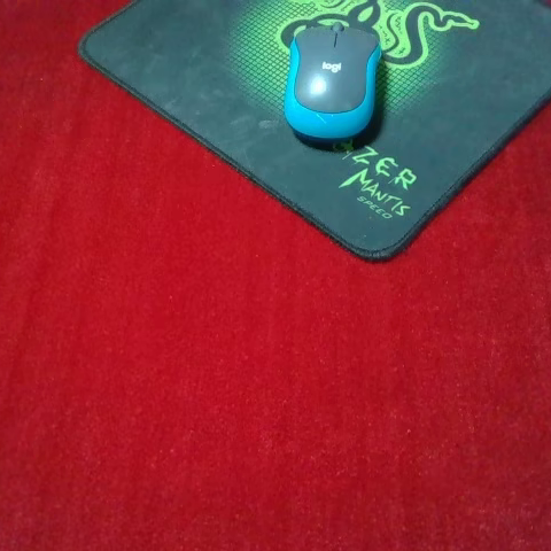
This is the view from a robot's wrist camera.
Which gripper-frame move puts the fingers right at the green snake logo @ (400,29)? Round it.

Roughly 11 cm to the right, 4 cm up and 41 cm forward.

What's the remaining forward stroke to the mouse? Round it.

Approx. 34 cm.

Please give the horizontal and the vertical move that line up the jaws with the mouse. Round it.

The move is 5 cm to the right and 3 cm up.

